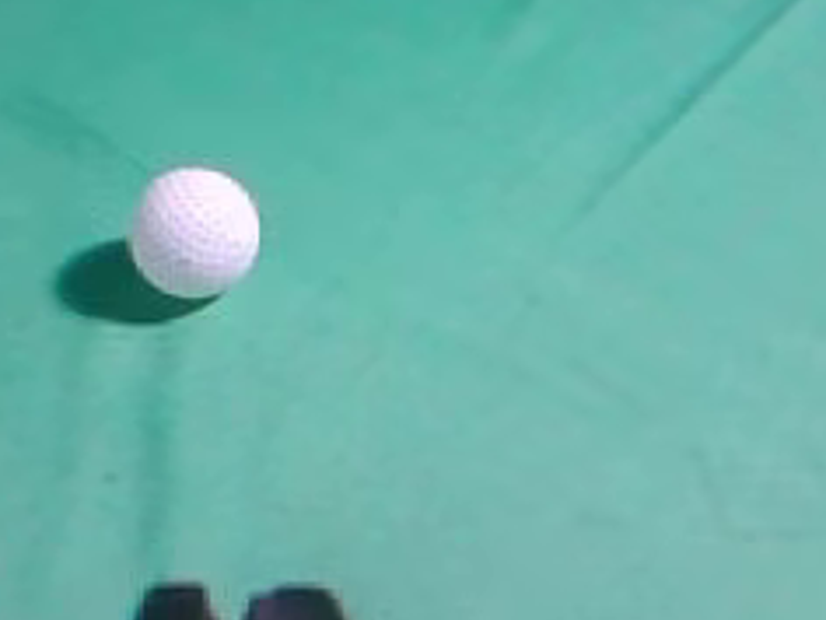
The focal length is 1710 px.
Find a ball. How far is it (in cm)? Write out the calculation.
Location: (197, 229)
Edges: (131, 232), (257, 232)
Size in the image = 257 - 131 = 126 px
Actual size: about 3.9 cm
Depth = focal length * actual size / size in the image = 1710 * 3.9 / 126 = 52.9 cm
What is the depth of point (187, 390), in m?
0.52
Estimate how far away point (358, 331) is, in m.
0.53
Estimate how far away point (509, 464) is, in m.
0.49
